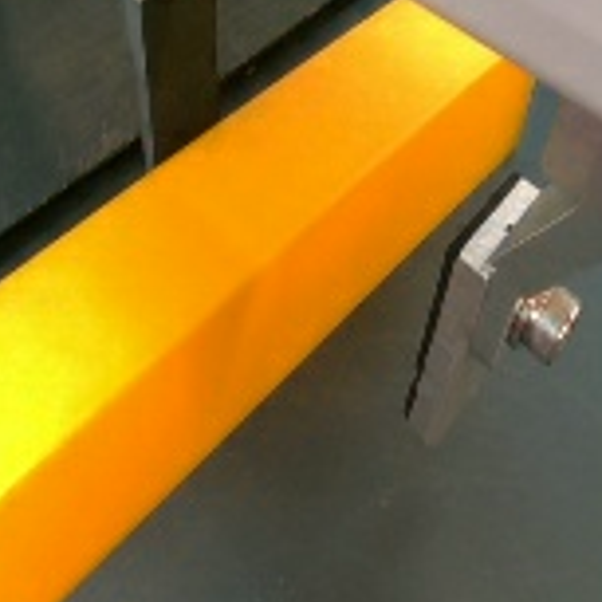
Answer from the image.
Find the distance between the spot at pixel <72, 76> and the camera. 19 cm
Say whether the spot at pixel <422, 17> sits closer to the lens than the spot at pixel <135, 367> does. Yes or no? no
depth of the spot at pixel <352, 580> 14 cm
How far away from the viewer does the spot at pixel <560, 576> sit? 14 cm
Give me the depth of the spot at pixel <281, 179>. 15 cm
Please tell me the depth of the spot at pixel <202, 556> as seen from the camera. 14 cm
What's the length of the vector from the spot at pixel <202, 556> to the spot at pixel <560, 576>? 8 cm
